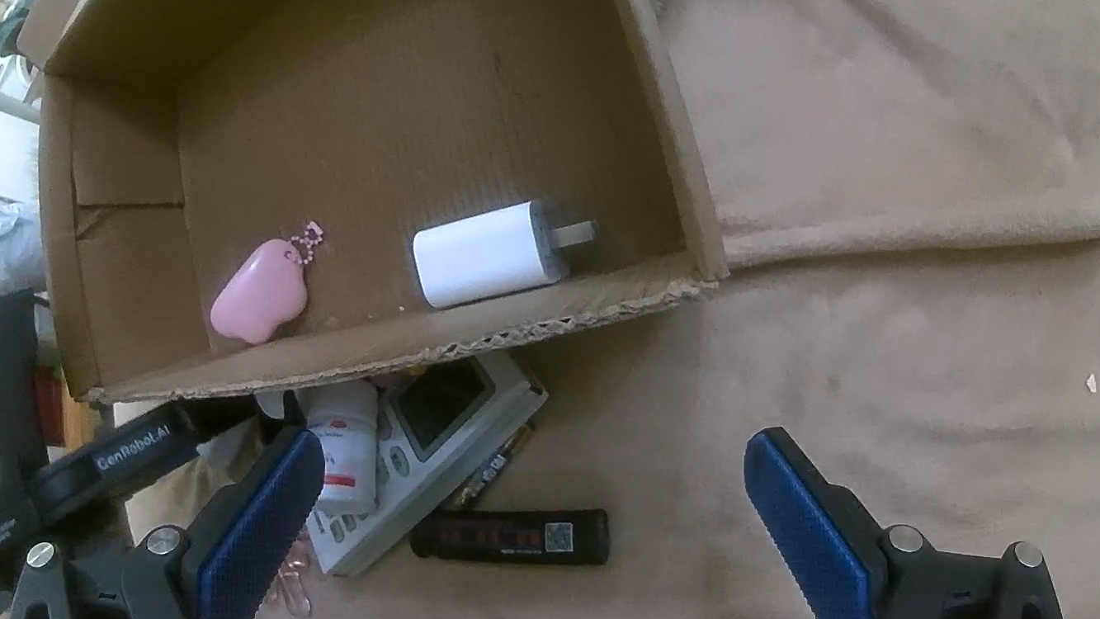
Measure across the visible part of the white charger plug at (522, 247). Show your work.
Actual size ≈ 5.9 cm
Opposite edges: (417, 275), (595, 228)
Size in the image = √((595 - 417)² + (275 - 228)²) = 184 px
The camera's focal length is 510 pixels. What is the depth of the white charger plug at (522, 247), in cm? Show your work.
Distance from the camera = focal length × actual size / size in the image = 510 × 5.9 / 184 = 16.4 cm
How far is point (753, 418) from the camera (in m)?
0.146
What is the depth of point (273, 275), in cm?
21.0
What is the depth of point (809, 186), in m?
0.152
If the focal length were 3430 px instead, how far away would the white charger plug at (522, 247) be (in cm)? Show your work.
Distance from the camera = focal length × actual size / size in the image = 3430 × 5.9 / 184 = 110.0 cm
